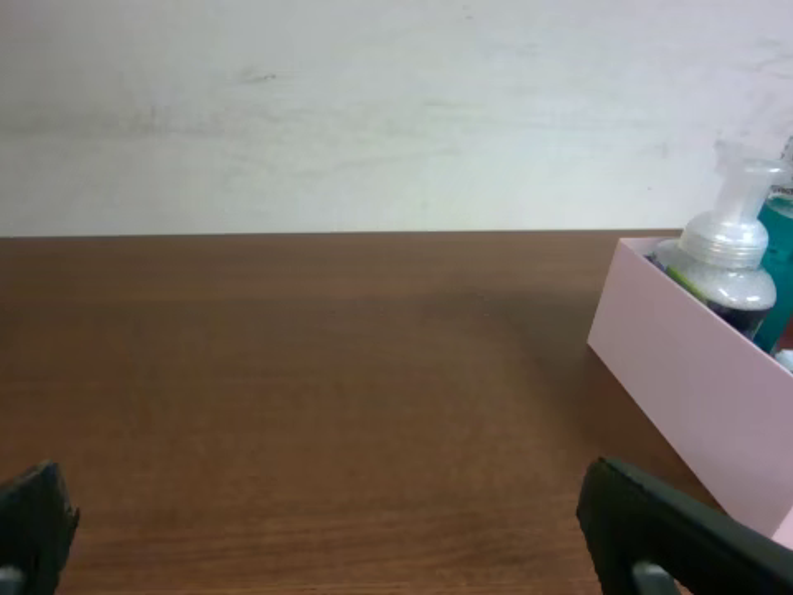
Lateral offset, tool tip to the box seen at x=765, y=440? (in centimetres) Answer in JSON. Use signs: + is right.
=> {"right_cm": 22.1}
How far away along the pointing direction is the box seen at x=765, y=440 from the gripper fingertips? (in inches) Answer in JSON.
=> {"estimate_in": 5.5}
